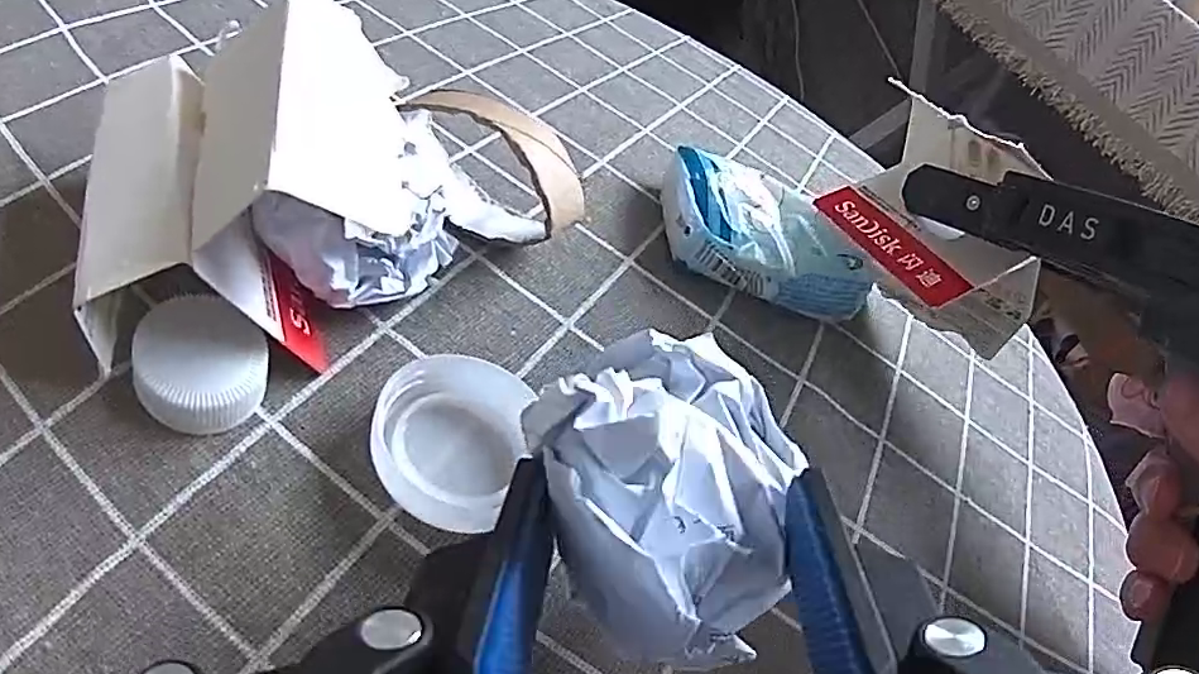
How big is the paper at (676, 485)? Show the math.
Physical size ≈ 5.6 cm
Edge pixels: (632, 336), (729, 662)
Apparent size = √((729 − 632)² + (662 − 336)²) = 340 px
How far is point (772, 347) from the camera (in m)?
0.244
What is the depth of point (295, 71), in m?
0.139
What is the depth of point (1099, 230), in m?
0.170
